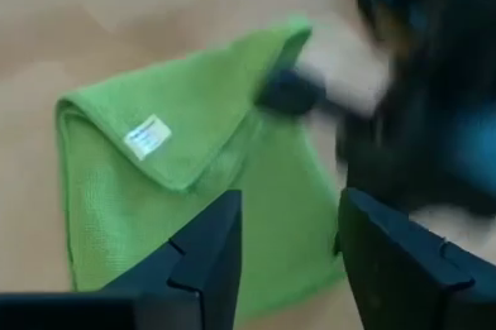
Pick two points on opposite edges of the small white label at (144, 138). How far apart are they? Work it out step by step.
Real size ≈ 3.2 cm
Edge pixels: (132, 149), (163, 123)
Apparent size = √((163 - 132)² + (149 - 123)²) = 40 px
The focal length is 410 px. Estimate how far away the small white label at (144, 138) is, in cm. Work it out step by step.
Depth = focal length · real size / apparent size = 410 · 3.2 / 40 = 32.8 cm
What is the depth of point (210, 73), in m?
0.353
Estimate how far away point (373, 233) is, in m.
0.078
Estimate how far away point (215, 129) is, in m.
0.332
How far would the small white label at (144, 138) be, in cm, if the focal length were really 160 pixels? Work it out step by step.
Depth = focal length · real size / apparent size = 160 · 3.2 / 40 = 12.8 cm
